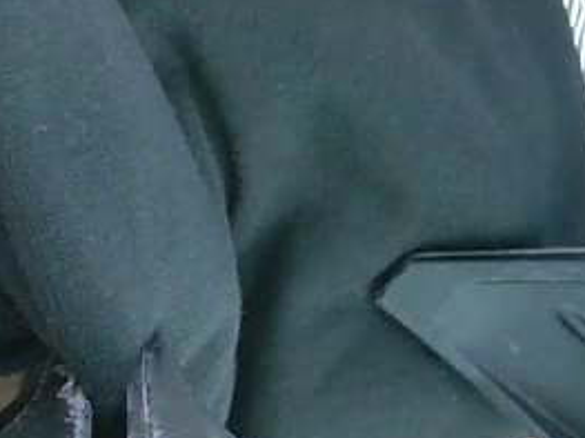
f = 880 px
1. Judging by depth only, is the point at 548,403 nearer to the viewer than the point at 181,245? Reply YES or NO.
NO
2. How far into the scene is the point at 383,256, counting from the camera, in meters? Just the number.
0.196
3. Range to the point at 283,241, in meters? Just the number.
0.190
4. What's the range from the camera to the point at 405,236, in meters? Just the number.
0.196
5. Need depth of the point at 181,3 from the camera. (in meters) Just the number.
0.166
